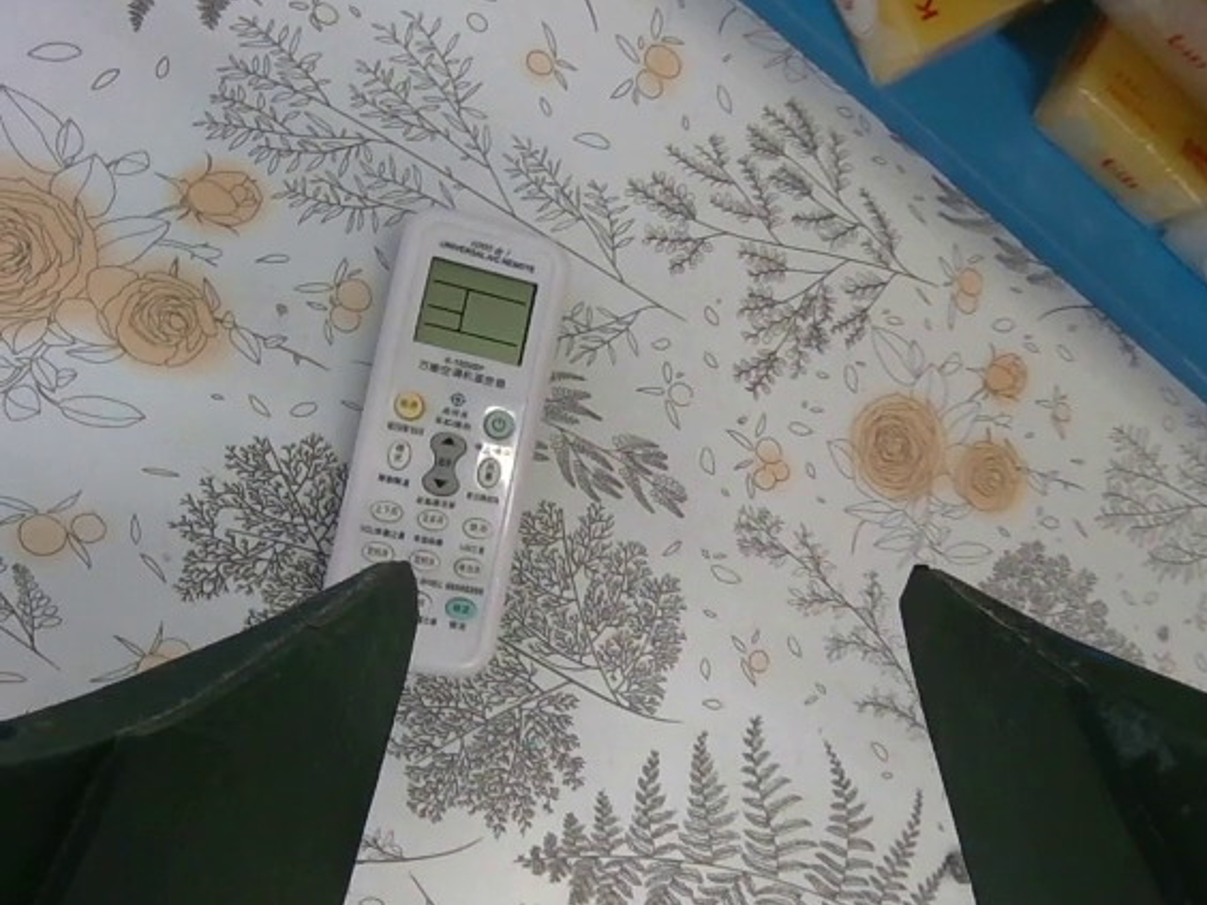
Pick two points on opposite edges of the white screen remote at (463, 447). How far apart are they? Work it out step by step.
True size ≈ 4.7 cm
Edges: (363, 427), (530, 461)
Size in pixels = √((530 − 363)² + (461 − 427)²) = 170 px
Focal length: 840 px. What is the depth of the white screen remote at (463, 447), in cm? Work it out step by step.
Distance = focal length × true size ÷ size in pixels = 840 × 4.7 ÷ 170 = 23.2 cm
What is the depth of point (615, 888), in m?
0.270
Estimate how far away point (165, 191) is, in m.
0.237
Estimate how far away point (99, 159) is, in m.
0.233
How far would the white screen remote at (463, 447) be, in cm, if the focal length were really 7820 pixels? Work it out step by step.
Distance = focal length × true size ÷ size in pixels = 7820 × 4.7 ÷ 170 = 216.2 cm
